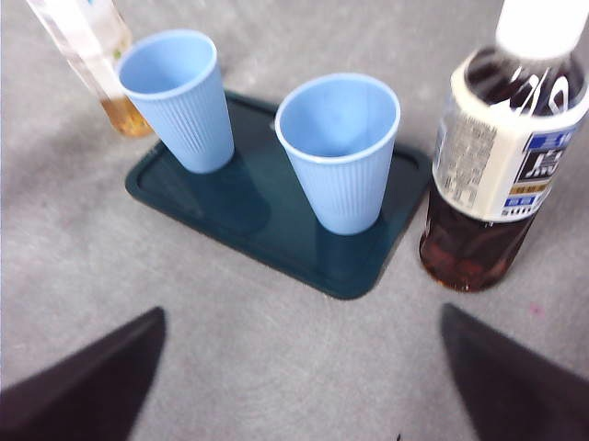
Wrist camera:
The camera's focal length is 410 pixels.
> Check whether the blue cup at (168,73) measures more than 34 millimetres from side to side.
yes
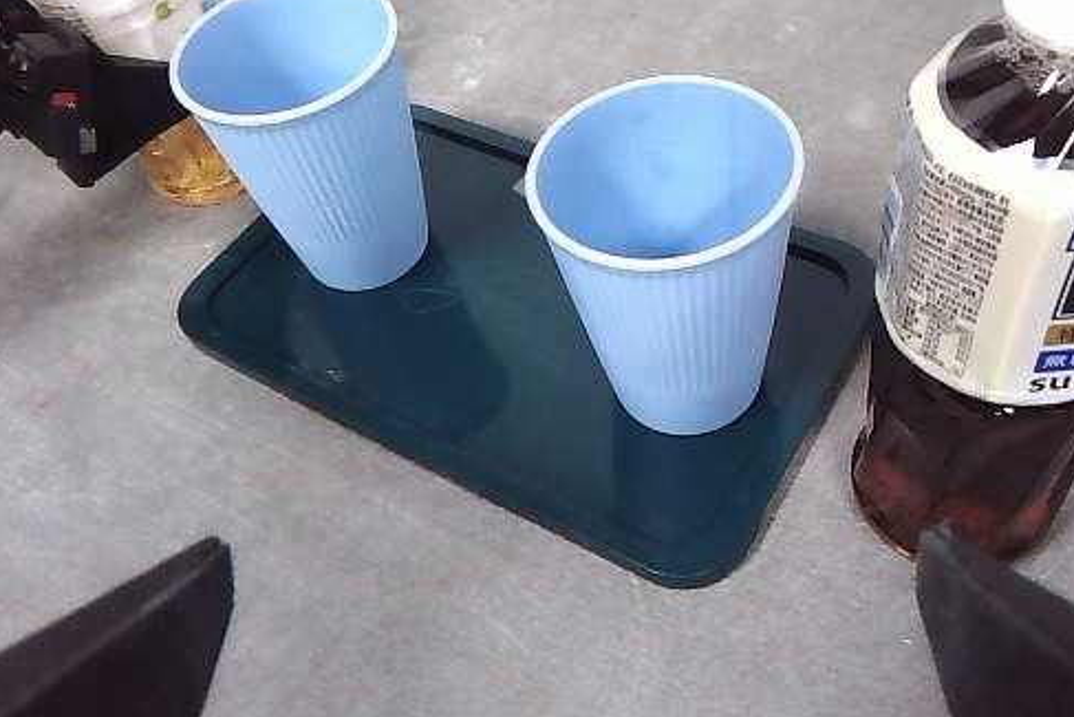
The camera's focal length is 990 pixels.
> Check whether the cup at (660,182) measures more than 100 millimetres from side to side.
no
